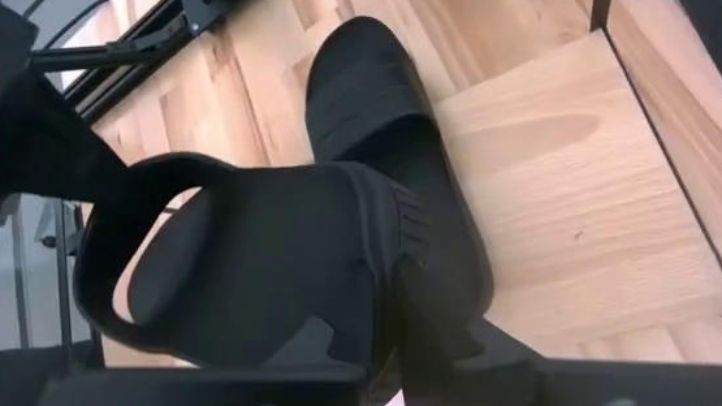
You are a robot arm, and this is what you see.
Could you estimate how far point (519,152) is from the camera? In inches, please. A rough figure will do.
Around 12 inches.
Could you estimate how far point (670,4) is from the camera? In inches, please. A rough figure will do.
Around 13 inches.
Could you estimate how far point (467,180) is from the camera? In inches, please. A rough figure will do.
Around 13 inches.
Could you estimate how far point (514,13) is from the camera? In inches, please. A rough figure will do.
Around 15 inches.
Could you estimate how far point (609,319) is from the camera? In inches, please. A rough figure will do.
Around 11 inches.
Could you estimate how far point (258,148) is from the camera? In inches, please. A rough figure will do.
Around 19 inches.
